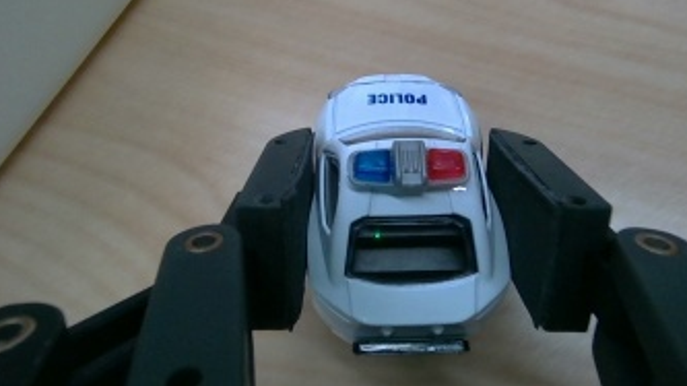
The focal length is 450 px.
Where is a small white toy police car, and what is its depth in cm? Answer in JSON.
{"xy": [407, 236], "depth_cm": 7.6}
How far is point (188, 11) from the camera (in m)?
0.173
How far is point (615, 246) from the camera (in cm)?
6.7
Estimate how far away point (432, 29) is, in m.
0.153
